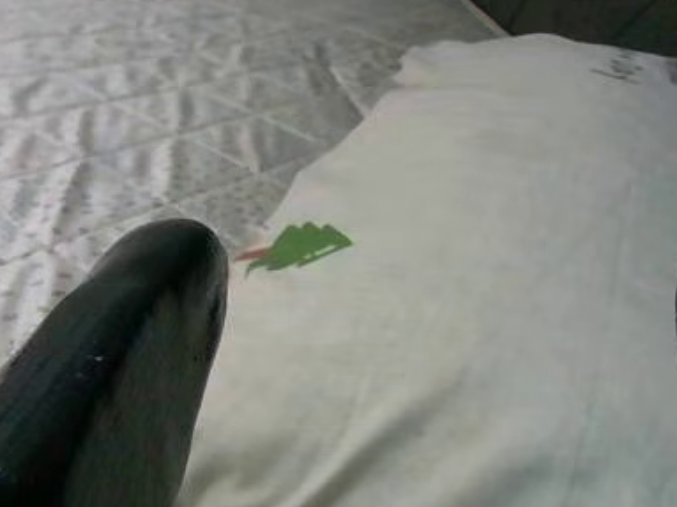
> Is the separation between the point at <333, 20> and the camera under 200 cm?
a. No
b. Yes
b. Yes
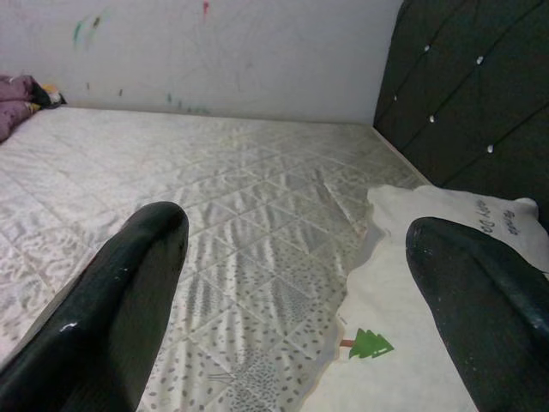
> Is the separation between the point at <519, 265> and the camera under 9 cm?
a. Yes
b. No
a. Yes
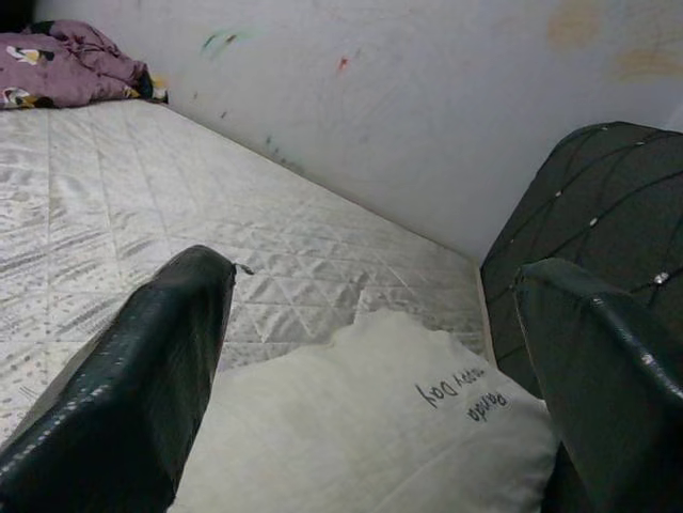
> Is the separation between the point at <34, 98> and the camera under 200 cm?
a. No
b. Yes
b. Yes
